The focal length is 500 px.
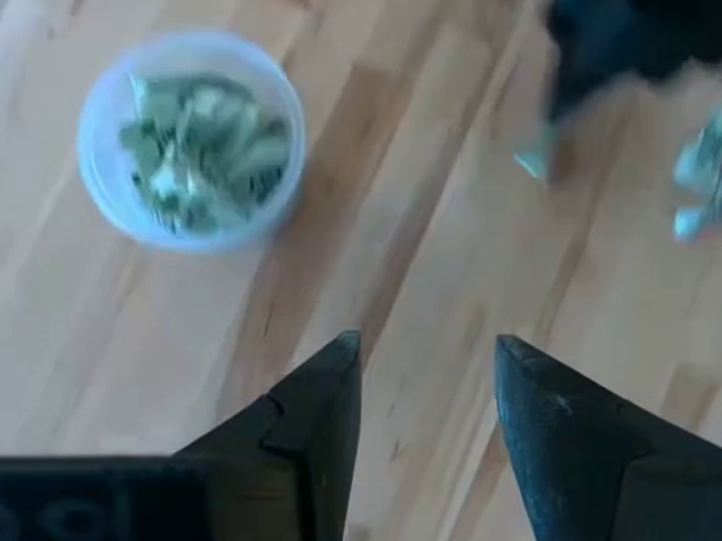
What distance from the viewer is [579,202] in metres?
0.321

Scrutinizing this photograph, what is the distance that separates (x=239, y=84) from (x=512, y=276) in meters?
0.196

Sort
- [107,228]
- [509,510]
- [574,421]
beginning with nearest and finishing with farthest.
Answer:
[574,421], [509,510], [107,228]

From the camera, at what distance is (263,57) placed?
0.247m

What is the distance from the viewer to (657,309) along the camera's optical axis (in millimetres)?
314

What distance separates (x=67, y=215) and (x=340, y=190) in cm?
17.3

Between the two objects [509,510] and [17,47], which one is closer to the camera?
[509,510]

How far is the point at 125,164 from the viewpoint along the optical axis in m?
0.245

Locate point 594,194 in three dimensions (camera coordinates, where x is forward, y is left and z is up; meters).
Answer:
(0.322, -0.155, 0.050)

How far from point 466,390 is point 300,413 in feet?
0.844

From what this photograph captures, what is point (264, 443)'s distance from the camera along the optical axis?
62 mm

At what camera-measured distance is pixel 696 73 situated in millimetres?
329

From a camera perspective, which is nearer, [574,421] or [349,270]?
[574,421]

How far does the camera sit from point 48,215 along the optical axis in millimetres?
324

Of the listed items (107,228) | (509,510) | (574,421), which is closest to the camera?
(574,421)

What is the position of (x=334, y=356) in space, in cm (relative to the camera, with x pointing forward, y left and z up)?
(9.3, 0.5, -1.6)

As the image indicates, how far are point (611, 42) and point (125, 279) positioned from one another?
0.308m

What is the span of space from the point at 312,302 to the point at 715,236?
26.9cm

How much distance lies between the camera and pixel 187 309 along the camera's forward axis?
0.317 meters

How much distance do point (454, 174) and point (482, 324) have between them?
0.099 metres

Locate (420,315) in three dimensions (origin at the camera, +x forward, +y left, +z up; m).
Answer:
(0.315, -0.038, -0.028)

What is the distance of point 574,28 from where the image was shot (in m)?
0.252
